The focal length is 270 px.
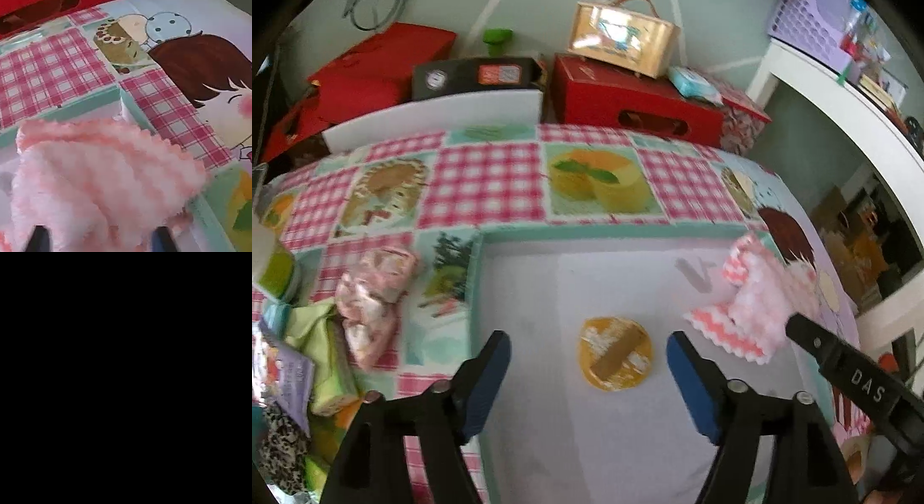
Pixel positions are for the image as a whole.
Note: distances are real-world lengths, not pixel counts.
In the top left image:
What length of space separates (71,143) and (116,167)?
0.034m

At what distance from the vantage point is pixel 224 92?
0.816 ft

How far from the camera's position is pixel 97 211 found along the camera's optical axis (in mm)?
141

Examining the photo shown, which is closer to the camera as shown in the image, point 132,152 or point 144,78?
point 132,152

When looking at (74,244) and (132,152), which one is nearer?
(74,244)

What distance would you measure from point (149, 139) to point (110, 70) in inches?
4.93

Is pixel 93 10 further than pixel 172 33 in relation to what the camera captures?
Yes

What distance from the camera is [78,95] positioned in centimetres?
26.4

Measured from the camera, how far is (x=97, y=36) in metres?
0.324

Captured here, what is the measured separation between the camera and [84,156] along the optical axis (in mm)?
171

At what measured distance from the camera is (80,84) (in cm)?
27.3

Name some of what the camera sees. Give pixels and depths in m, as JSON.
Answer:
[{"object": "fluffy pink-and-white cloth", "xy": [94, 176], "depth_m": 0.164}]

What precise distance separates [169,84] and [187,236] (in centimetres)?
14.7

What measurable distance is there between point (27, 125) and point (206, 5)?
1.004 ft

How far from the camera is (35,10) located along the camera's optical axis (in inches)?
16.56

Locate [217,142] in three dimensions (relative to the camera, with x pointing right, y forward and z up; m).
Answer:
(0.076, 0.218, -0.012)

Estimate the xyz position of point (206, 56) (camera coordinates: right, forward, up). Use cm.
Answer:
(8.8, 28.0, 7.6)

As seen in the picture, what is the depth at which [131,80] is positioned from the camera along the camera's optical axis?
0.894 ft
